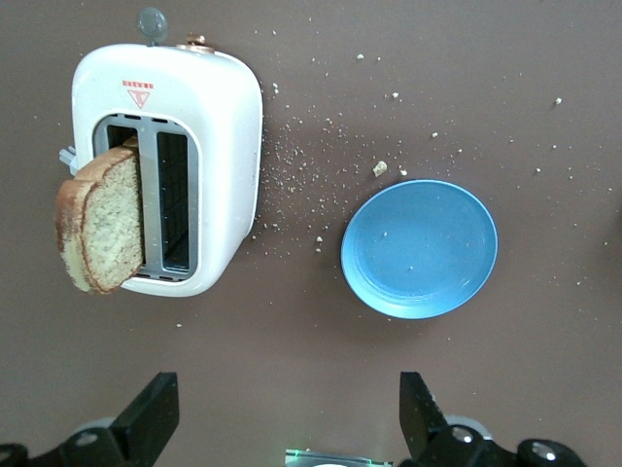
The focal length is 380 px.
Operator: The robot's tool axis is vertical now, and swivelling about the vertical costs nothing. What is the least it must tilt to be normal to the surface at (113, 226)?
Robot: Approximately 86 deg
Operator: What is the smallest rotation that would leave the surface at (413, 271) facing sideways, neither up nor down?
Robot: Approximately 88 deg
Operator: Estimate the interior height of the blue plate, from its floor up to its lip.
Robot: Approximately 2 centimetres
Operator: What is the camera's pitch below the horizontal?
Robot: Approximately 67 deg
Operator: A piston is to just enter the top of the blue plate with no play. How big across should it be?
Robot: Approximately 18 centimetres
